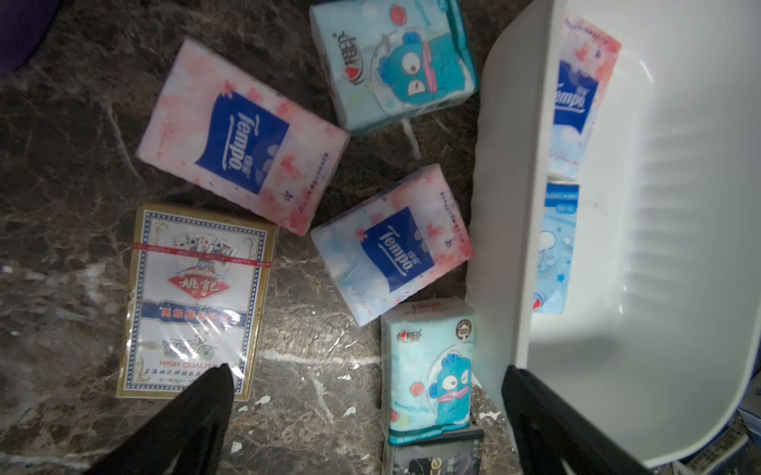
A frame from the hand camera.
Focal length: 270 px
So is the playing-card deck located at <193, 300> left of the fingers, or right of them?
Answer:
left
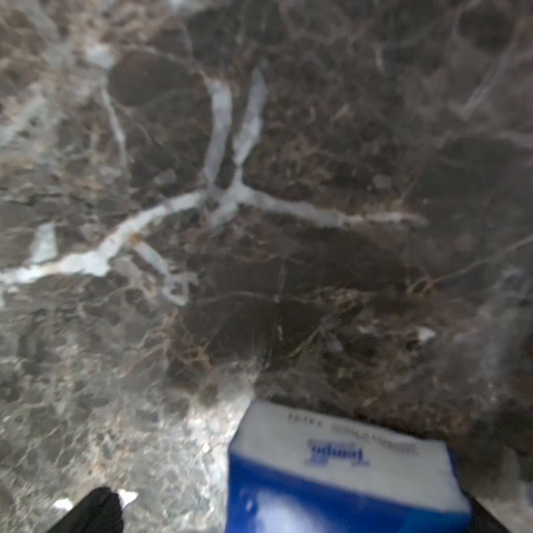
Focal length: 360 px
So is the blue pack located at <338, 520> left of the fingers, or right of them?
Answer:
right
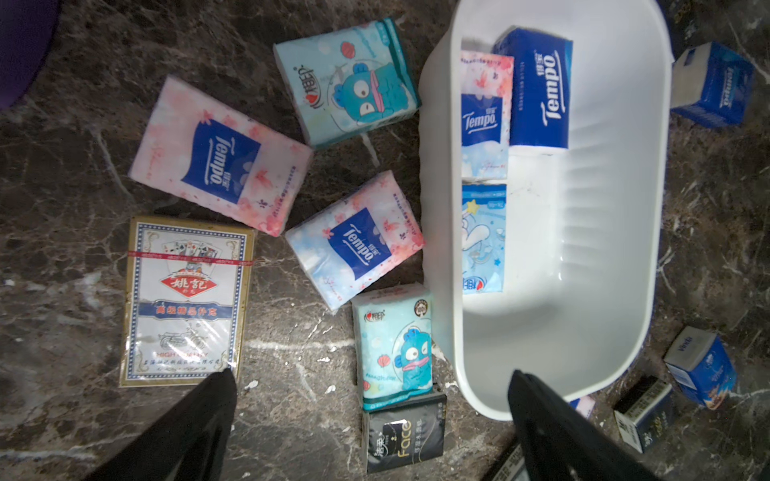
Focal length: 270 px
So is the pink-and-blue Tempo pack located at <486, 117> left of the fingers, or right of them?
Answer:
right
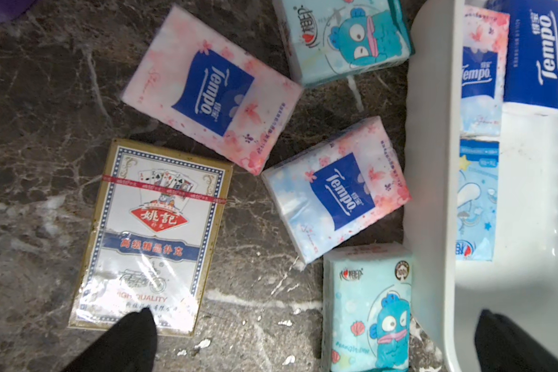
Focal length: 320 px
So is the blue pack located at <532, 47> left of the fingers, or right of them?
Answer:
right
